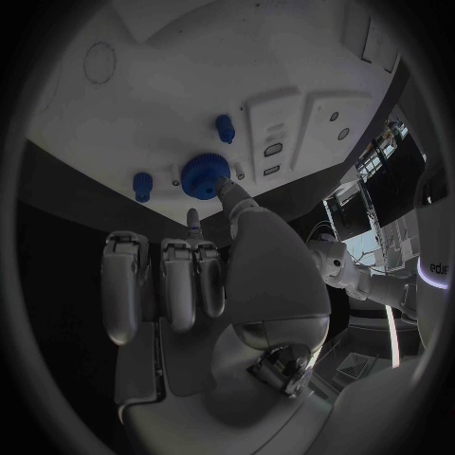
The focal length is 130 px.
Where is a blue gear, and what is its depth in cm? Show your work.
Location: (199, 175)
Edge pixels: (189, 194), (220, 155)
Apparent size = √((220 - 189)² + (194 - 155)²) = 50 px
True size ≈ 5.0 cm
Distance = focal length × true size / apparent size = 130 × 5.0 / 50 = 13.0 cm
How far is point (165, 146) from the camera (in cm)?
9.9
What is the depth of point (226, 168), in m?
0.13
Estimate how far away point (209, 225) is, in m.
0.31
